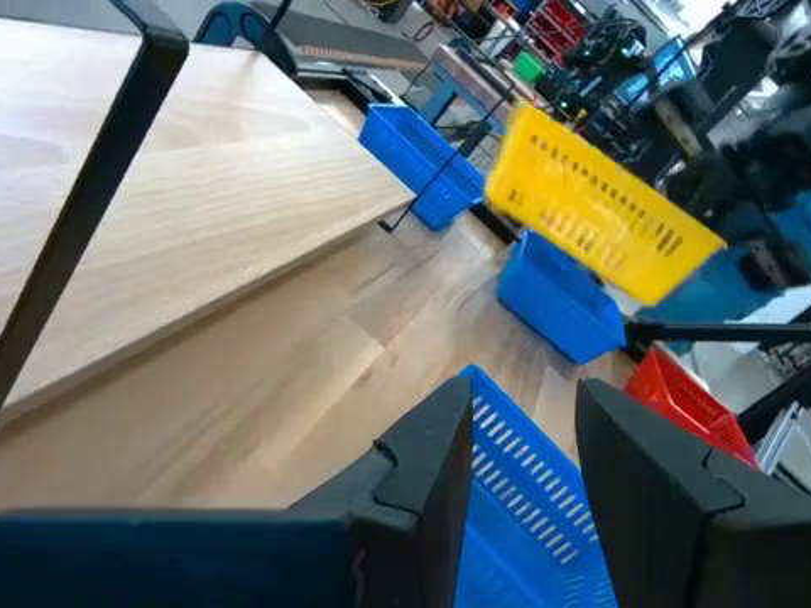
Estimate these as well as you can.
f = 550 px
Query: How far are the tips of the gripper jaws from the blue basket at (522,488)? Use cm. No need to be exact. Tell me briefly.
Result: roughly 27 centimetres
